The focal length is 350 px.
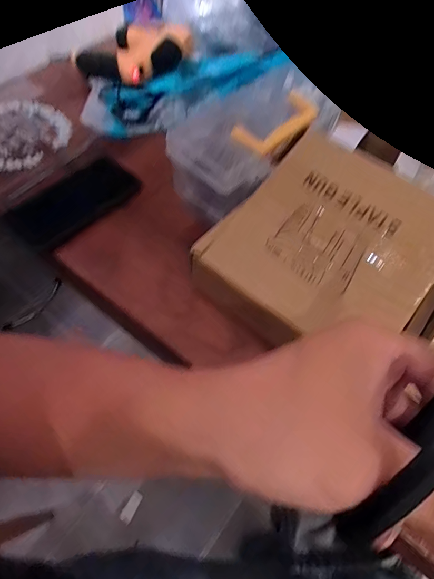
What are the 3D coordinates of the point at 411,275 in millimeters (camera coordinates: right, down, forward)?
(164, -12, 296)

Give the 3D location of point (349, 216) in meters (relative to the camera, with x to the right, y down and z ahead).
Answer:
(0.125, -0.068, 0.330)

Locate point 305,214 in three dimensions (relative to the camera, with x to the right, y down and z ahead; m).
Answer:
(0.085, -0.072, 0.336)

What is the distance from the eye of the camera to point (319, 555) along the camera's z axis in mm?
389

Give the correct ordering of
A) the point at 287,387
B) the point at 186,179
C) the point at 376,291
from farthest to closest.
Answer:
1. the point at 186,179
2. the point at 376,291
3. the point at 287,387

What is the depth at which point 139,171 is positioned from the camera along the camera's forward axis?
49.0 centimetres

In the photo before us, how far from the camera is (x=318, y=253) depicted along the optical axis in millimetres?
323

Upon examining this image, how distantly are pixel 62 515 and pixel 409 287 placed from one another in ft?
3.431

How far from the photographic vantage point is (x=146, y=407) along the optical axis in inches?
6.34

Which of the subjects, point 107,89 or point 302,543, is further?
point 107,89

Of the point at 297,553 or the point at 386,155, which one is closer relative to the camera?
the point at 297,553

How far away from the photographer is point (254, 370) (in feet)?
0.527

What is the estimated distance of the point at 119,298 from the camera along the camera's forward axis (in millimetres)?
367

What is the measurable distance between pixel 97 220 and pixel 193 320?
18.2 centimetres

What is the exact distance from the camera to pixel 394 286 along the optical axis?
0.296 meters

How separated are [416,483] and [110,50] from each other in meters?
0.735

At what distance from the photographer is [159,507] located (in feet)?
2.953

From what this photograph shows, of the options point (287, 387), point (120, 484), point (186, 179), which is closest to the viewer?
point (287, 387)

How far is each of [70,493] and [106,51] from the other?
3.369 feet

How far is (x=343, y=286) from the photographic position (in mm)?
309

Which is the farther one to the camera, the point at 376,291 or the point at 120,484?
the point at 120,484

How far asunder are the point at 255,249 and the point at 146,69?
39.5cm

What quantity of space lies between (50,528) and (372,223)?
1072mm
